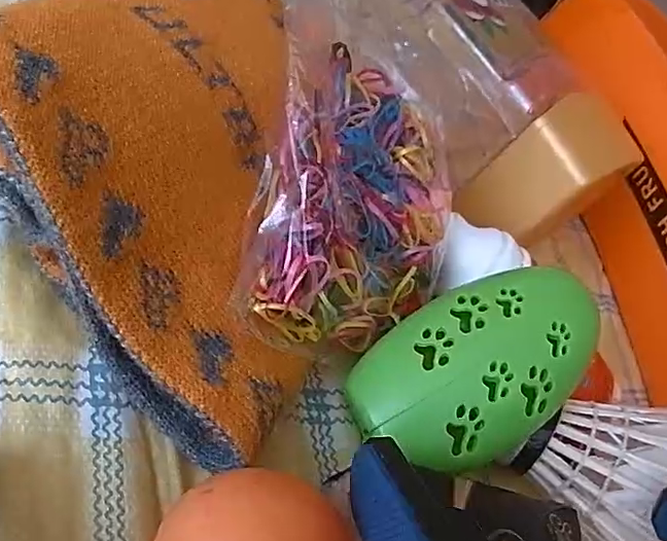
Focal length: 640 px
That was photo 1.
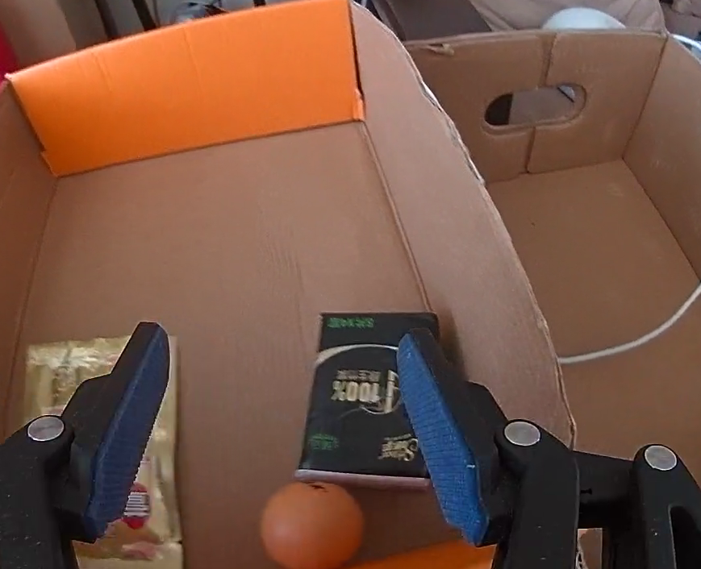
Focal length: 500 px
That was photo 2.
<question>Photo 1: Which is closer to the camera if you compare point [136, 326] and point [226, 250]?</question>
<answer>Point [136, 326]</answer>
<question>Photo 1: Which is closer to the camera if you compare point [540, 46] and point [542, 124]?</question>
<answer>Point [542, 124]</answer>
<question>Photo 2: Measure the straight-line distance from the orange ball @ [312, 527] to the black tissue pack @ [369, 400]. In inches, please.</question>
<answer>2.2 inches</answer>
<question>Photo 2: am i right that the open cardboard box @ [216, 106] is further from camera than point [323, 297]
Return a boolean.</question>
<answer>True</answer>
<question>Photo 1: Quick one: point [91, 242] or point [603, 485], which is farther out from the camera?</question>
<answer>Point [603, 485]</answer>
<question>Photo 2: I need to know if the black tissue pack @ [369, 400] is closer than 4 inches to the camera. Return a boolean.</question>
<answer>False</answer>
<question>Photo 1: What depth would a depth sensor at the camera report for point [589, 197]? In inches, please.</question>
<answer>8.9 inches</answer>
